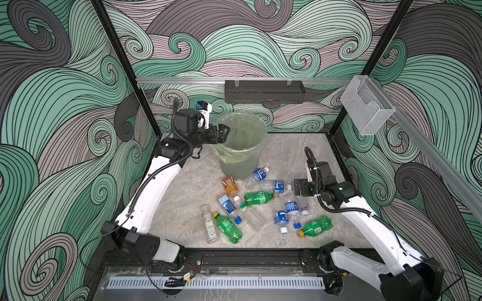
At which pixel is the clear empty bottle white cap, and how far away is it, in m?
(252, 220), 0.865 m
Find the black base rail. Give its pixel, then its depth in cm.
(242, 261), 76.5 cm
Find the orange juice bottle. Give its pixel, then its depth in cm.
(228, 182), 93.4 cm
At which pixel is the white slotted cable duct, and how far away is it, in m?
(191, 282), 0.711 m
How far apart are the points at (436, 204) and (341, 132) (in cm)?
61.9
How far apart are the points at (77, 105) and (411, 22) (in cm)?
129.1
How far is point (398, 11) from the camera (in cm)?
73.5
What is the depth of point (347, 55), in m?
0.875
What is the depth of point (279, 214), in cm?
82.2
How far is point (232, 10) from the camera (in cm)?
74.1
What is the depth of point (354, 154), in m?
1.047
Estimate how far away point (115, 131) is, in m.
0.848
